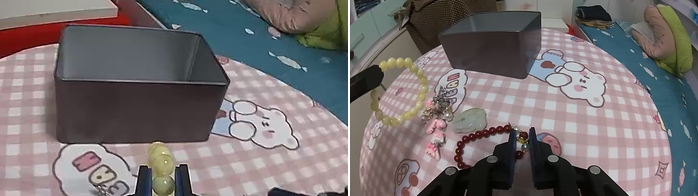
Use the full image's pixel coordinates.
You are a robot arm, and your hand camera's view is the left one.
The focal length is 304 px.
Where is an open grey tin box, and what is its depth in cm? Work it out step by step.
Position in the image: (137, 84)
Edges: (54, 84), (228, 84)
Apparent span = 228 - 54 = 174 px
Real span: about 13.9 cm
Depth = focal length * real span / apparent span = 304 * 13.9 / 174 = 24.3 cm
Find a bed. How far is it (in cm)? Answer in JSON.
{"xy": [287, 44], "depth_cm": 128.9}
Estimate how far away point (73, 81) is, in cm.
21.7
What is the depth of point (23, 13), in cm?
112.0
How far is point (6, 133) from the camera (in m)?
0.246
